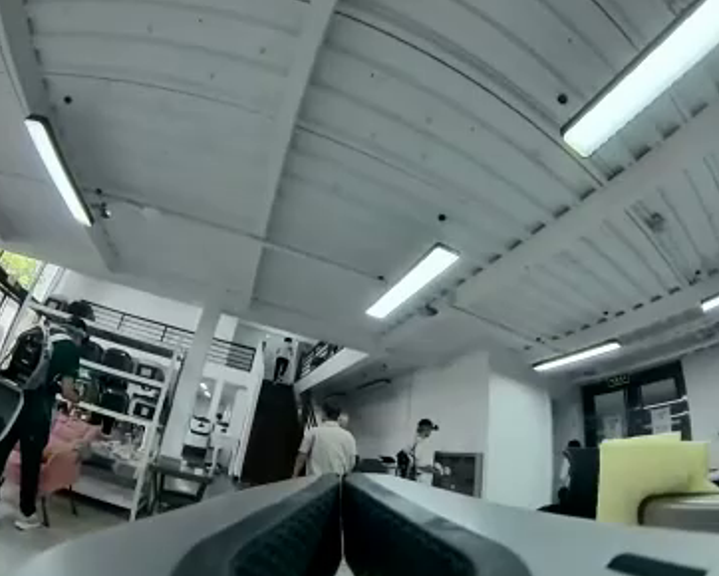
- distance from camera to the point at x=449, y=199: 2.14 metres.
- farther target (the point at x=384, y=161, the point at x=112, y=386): The point at x=112, y=386.
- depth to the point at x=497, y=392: 3.70 metres.
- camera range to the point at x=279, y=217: 2.49 metres.
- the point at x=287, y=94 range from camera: 1.44 metres.
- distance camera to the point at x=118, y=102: 1.54 metres.
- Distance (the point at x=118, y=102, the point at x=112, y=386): 2.74 metres.
